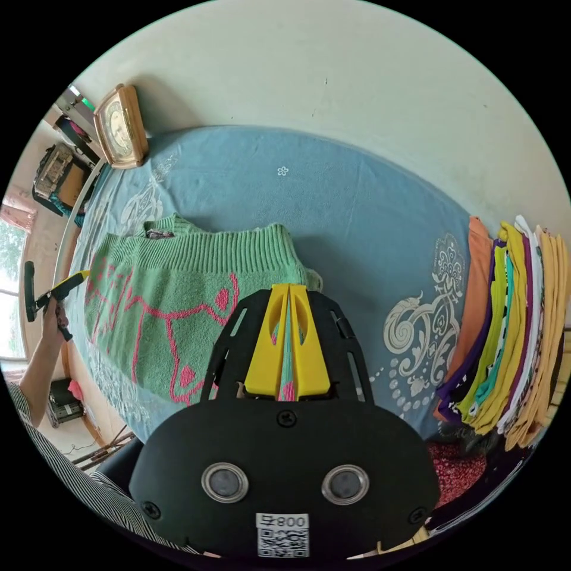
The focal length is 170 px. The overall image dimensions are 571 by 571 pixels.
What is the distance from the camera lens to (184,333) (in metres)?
0.256

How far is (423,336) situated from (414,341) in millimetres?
23

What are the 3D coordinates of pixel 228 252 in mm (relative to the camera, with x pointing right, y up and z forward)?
(-102, 63, 271)

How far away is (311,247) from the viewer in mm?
291

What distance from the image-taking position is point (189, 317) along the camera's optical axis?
10.29 inches

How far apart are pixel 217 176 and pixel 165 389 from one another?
18.45 inches

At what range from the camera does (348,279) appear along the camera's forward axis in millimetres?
282

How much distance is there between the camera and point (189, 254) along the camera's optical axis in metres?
0.276

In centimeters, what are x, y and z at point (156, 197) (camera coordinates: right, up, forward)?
(-37.9, 26.6, 34.7)

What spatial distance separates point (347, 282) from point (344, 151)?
1.009 feet

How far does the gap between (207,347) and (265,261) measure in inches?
6.89

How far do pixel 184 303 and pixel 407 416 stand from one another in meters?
0.513

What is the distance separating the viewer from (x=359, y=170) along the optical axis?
288 mm

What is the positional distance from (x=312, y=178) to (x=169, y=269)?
336 mm

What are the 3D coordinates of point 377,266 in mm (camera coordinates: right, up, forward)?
(163, 41, 278)

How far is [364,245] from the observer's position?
28.1 cm

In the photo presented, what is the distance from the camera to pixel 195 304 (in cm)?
26.6

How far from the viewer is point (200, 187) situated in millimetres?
327
